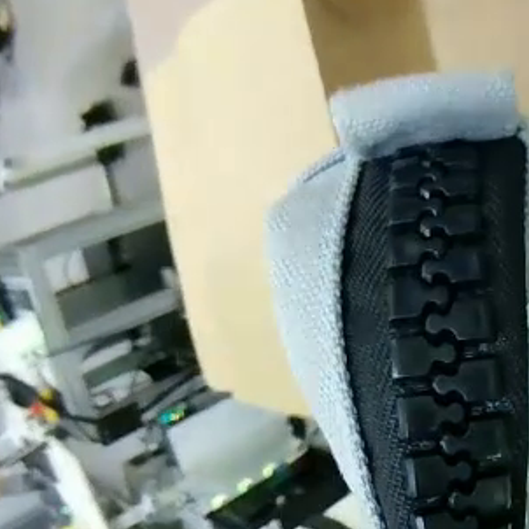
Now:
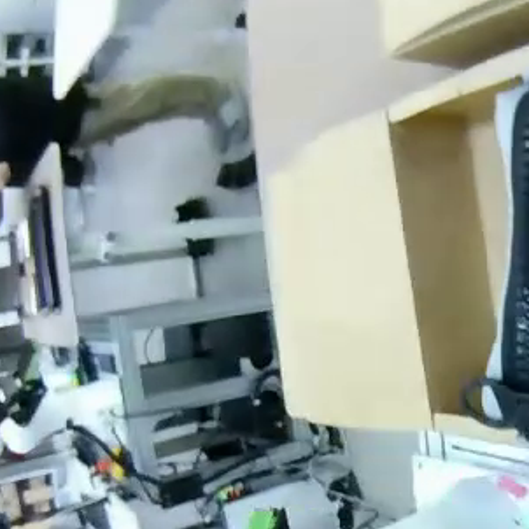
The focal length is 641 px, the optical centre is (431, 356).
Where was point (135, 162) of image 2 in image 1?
[37, 71]
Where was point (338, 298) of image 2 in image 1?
[250, 233]
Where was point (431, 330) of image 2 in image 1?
hidden
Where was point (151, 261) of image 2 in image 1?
[59, 177]
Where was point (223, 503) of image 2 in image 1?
[167, 427]
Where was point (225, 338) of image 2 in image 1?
[145, 248]
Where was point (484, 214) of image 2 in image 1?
hidden
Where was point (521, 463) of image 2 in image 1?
hidden
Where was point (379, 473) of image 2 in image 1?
hidden
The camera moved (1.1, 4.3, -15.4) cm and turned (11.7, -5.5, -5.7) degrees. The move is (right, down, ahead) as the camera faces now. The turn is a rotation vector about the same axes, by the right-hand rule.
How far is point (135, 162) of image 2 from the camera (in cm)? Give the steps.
Match in image 1: (37, 71)
Lens distortion: too large to triangulate
Depth ≈ 332.4 cm
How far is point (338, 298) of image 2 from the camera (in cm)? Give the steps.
Match in image 1: (250, 233)
Lens distortion: too large to triangulate
Depth ≈ 52.6 cm
